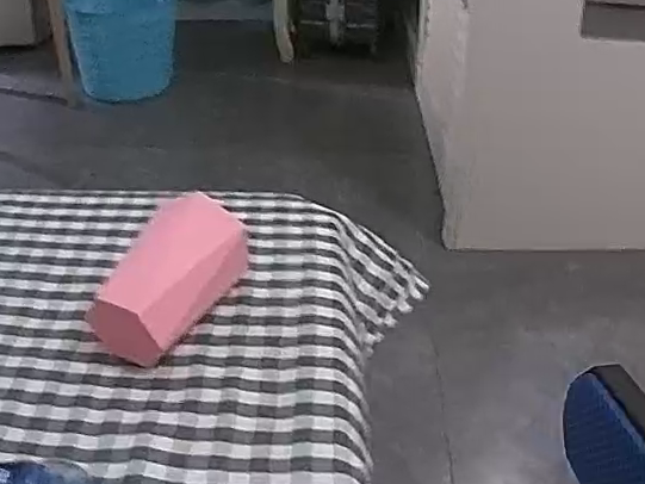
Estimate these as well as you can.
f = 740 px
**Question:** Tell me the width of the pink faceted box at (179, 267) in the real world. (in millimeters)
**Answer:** About 56mm

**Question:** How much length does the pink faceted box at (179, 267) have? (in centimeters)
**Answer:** About 10.8cm

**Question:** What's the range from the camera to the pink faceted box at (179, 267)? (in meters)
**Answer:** About 0.407m

